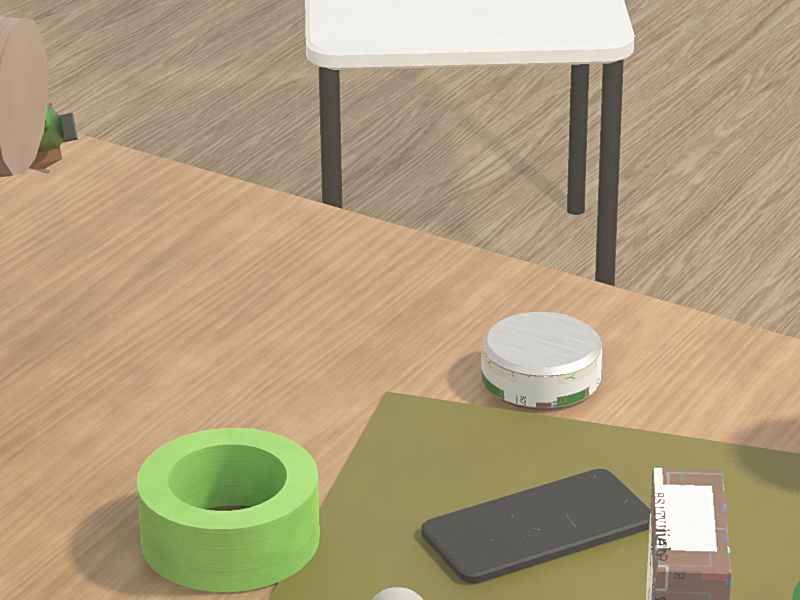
(1) Report the depth value at pixel (x=180, y=440). A rough figure will do.
Solution: approximately 1.6 meters
(2) Estimate how far from the lens the can at (x=541, y=360) is. A rough figure will do.
Solution: approximately 1.7 meters
(3) What distance separates pixel (x=335, y=336) from the phone at (x=536, y=525)? A rough figure will do.
Solution: approximately 0.3 meters
(4) Find the distance between the phone at (x=536, y=525) and the camera. A rough figure will do.
Solution: approximately 1.6 meters
(5) Not the pixel distance, the real one: how far is pixel (x=180, y=440) from the can at (x=541, y=360)? A rough figure will do.
Solution: approximately 0.3 meters
